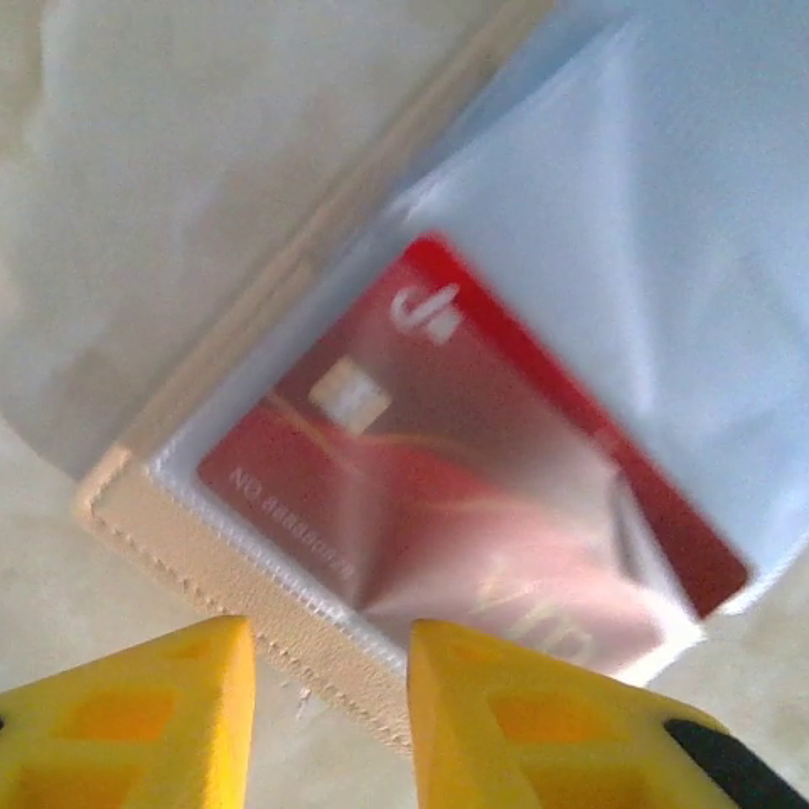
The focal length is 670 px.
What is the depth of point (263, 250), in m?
0.11
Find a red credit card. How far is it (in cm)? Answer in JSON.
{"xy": [422, 462], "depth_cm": 10.9}
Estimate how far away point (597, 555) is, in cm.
11.6
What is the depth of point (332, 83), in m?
0.11
